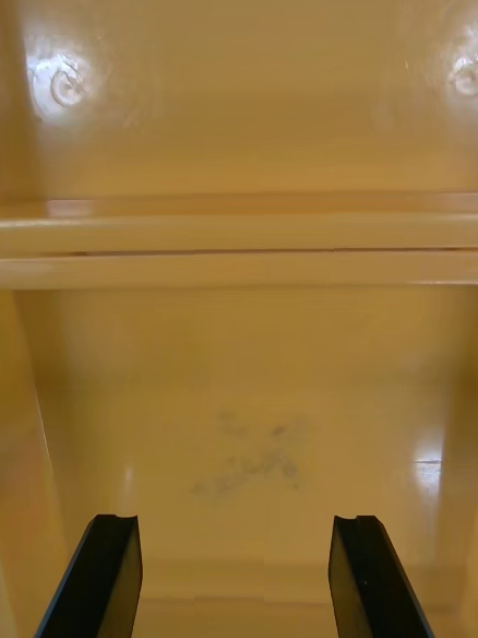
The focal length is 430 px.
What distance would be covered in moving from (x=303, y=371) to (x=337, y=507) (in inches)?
4.28

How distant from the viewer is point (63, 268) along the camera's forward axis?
18.8cm

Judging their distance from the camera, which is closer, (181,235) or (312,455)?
(181,235)

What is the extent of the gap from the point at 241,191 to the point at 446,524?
0.270 m

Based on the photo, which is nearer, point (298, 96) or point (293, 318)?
point (298, 96)

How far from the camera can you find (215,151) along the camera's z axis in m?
0.229

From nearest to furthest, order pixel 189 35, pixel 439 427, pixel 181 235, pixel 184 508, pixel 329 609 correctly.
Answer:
1. pixel 181 235
2. pixel 189 35
3. pixel 439 427
4. pixel 184 508
5. pixel 329 609

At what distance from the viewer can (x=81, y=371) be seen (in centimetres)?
27.6

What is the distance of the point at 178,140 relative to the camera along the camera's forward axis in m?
0.228

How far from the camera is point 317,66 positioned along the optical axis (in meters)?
0.214

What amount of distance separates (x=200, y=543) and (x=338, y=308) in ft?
0.666

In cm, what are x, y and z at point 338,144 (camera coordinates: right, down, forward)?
(5.2, -9.2, 22.6)

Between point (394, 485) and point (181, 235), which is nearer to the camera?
point (181, 235)

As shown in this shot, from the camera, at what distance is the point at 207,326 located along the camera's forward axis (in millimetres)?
262

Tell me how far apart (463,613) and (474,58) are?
371 mm

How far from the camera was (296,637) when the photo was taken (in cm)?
31.5

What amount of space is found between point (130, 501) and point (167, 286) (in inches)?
7.58

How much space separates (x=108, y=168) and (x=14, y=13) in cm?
8.4

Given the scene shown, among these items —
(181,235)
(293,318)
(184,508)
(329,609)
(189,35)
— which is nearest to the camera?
(181,235)

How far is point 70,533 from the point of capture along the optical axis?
0.319 metres

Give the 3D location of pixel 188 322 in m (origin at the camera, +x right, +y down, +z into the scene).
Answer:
(-0.031, 0.002, 0.262)

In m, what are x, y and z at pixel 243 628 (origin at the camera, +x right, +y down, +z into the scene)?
(0.004, 0.232, 0.319)

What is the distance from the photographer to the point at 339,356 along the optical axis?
0.265 m
